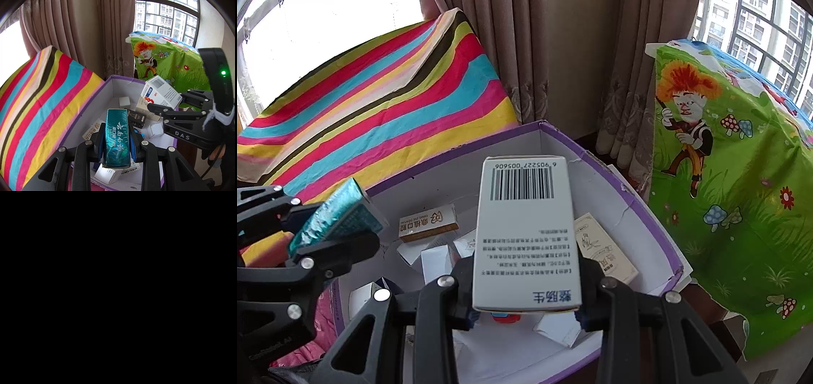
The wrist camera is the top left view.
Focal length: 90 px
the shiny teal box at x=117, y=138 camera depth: 87 mm.
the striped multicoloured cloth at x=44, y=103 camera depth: 253 mm.
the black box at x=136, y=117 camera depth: 297 mm.
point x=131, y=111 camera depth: 311 mm.
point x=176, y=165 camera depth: 43 mm.
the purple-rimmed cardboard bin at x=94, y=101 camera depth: 269 mm.
